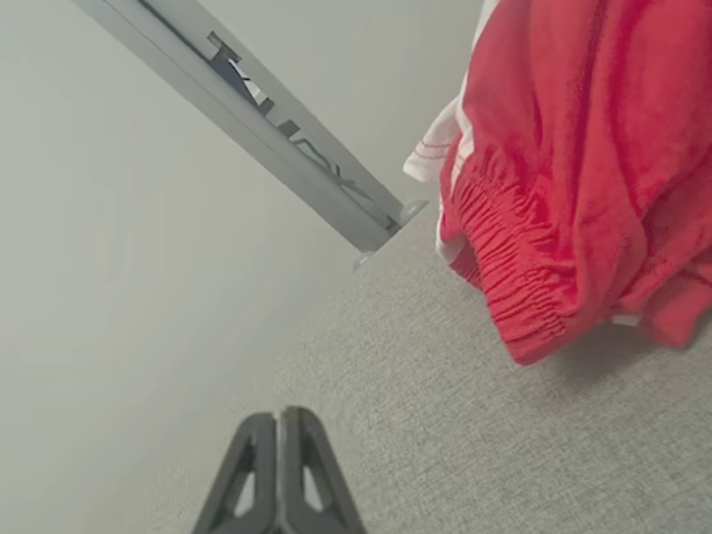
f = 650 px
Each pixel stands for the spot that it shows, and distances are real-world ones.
The estimated distance from the spot at pixel <344, 424> to the spot at pixel <121, 363> is 54.9 cm.
From the viewpoint of this photo, the spot at pixel <344, 424> is 28.5 cm away.
The photo places the spot at pixel <655, 221> at a depth of 20.1 cm.
In this image, the depth of the spot at pixel <93, 268> is roughly 69.9 cm.
The spot at pixel <703, 299> sits 19.5 cm from the camera.
The depth of the spot at pixel <121, 363> minus the depth of the spot at pixel <423, 454> comes out to 51.7 cm.
From where the picture was taken, the spot at pixel <306, 187> is about 70.0 cm away.
The spot at pixel <655, 221> and the spot at pixel <703, 299> are 2.6 cm apart.
